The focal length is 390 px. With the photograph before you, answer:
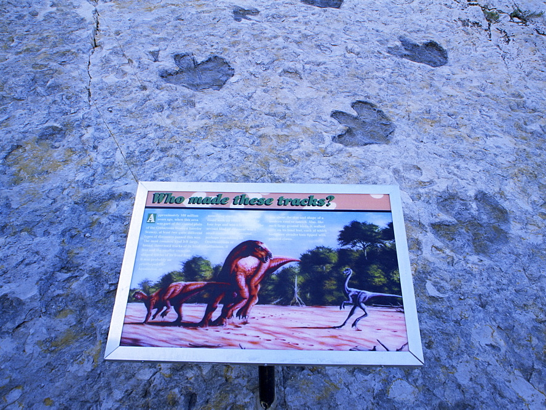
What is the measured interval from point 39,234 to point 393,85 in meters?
2.45

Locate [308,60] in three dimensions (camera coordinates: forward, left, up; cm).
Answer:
(300, -28, 111)

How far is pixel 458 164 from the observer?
239 cm

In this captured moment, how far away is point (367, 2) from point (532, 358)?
3.12 metres

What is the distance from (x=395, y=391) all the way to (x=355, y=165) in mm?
1257

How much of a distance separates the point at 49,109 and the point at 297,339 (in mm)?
2179

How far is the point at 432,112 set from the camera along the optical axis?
2.69 m

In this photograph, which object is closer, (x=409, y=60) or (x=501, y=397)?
(x=501, y=397)

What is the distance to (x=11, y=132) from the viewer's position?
2331 mm

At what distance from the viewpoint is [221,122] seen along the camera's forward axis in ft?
8.32

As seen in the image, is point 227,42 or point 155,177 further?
point 227,42

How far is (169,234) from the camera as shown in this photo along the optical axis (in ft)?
4.64

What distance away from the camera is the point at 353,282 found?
133 centimetres

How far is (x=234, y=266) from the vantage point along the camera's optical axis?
4.41ft

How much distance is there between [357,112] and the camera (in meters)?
2.67

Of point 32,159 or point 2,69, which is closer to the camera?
point 32,159

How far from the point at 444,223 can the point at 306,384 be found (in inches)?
44.9

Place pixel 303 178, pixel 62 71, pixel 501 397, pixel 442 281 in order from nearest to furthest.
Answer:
pixel 501 397, pixel 442 281, pixel 303 178, pixel 62 71

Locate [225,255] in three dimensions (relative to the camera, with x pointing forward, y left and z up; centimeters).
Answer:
(136, 16, -18)

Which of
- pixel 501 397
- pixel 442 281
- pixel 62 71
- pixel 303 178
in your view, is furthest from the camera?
pixel 62 71

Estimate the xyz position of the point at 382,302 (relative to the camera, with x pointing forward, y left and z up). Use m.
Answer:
(1.29, -0.36, -0.32)

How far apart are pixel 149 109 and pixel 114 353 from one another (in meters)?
1.75

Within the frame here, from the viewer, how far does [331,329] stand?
4.06ft
